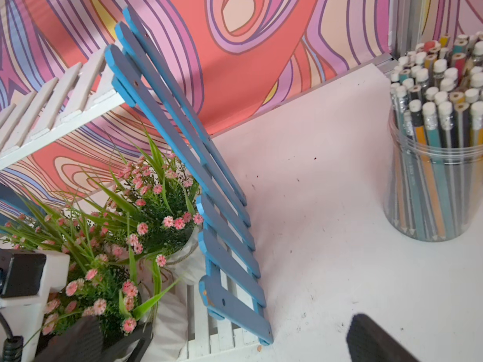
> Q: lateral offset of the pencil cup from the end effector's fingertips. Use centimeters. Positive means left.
-18.1
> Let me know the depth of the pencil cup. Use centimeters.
22.3
